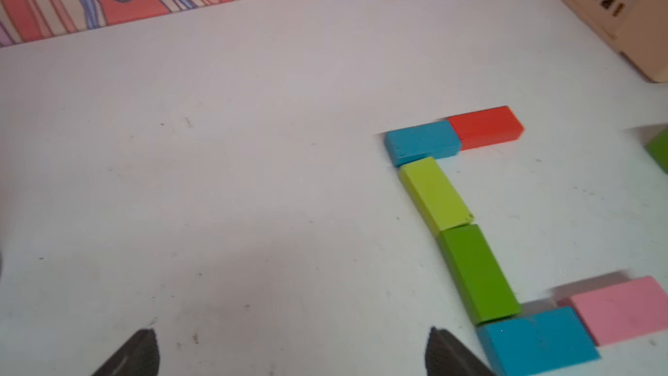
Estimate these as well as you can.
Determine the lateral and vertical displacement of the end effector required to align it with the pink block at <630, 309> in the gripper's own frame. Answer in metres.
0.217 metres right, 0.082 metres down.

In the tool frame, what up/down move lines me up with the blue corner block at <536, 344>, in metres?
0.094 metres down.

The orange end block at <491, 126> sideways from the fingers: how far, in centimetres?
18.4 centimetres right.

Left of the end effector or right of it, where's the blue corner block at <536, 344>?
Right.

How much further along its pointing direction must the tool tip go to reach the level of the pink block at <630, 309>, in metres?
0.082 metres.

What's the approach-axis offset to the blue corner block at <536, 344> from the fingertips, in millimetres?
69 millimetres.

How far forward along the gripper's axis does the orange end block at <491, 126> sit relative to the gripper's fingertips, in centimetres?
21.4 centimetres.

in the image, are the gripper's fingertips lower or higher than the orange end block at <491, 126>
Lower.

